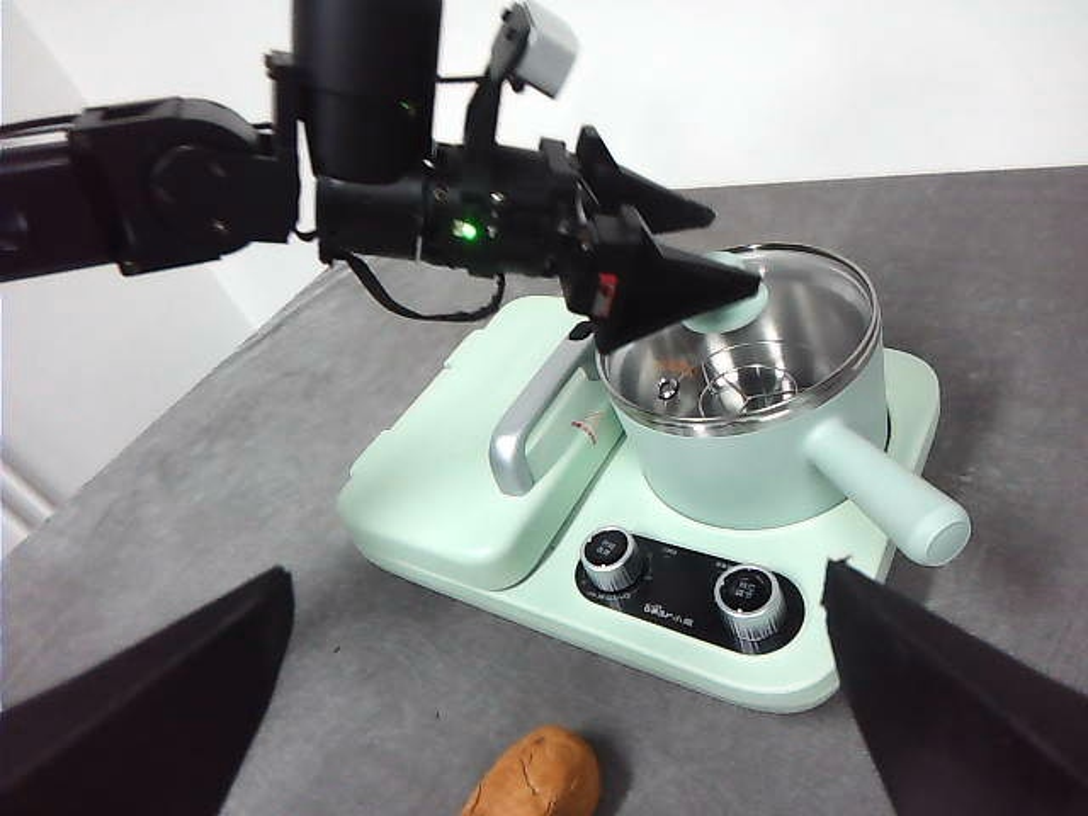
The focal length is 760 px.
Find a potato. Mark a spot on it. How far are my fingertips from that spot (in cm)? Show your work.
Where the fingertips would meet: pixel (563, 589), depth ≈ 12.3 cm
Potato: pixel (536, 774), depth ≈ 38.7 cm
Forward = object depth − fingertip depth = 38.7 − 12.3 = 26.4 cm
Right of the fingertips ≈ -1.2 cm
Down from the fingertips ≈ 15.6 cm
Distance = √(forward² + right² + down²) = √(26.4² + (-1.2)² + 15.6²) = 30.7 cm
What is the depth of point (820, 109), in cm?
75.2
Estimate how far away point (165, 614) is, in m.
0.645
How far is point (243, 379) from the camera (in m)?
0.904
